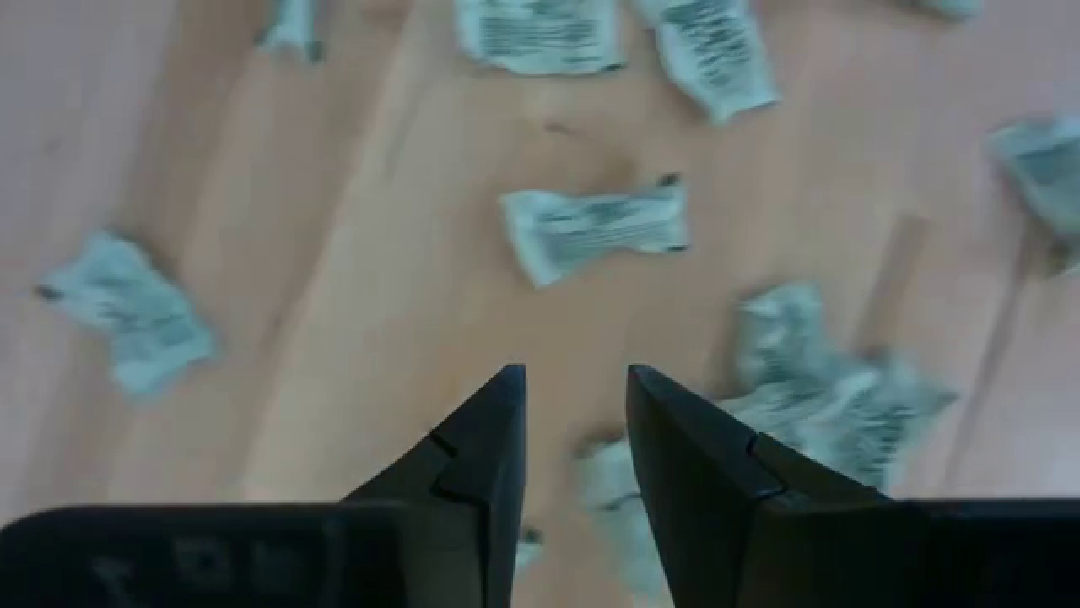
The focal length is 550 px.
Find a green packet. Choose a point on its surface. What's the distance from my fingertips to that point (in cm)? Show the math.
Where the fingertips would meet: at (589, 396), depth ~ 10.9 cm
Green packet: at (110, 293), depth ~ 17.4 cm
Forward = object depth - fingertip depth = 17.4 - 10.9 = 6.5 cm
Right of the fingertips ~ -14.7 cm
Down from the fingertips ~ -2.2 cm
Total distance = sqrt(forward**2 + right**2 + down**2) = sqrt(6.5**2 + (-14.7)**2 + (-2.2)**2) = 16.2 cm
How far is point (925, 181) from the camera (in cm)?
18.0
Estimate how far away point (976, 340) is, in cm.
18.0
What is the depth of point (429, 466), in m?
0.067
